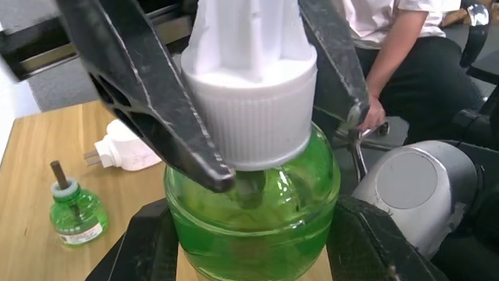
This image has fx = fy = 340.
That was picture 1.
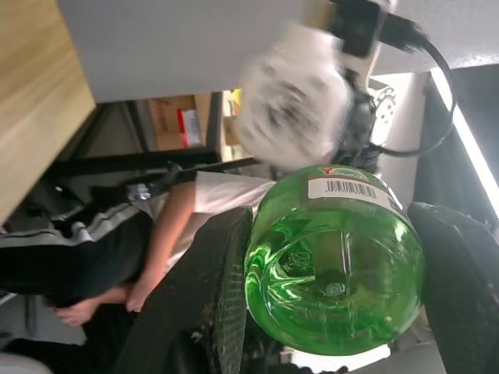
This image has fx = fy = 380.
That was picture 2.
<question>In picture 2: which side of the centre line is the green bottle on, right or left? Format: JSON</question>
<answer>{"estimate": "right"}</answer>
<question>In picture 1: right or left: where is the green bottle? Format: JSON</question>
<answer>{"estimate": "left"}</answer>
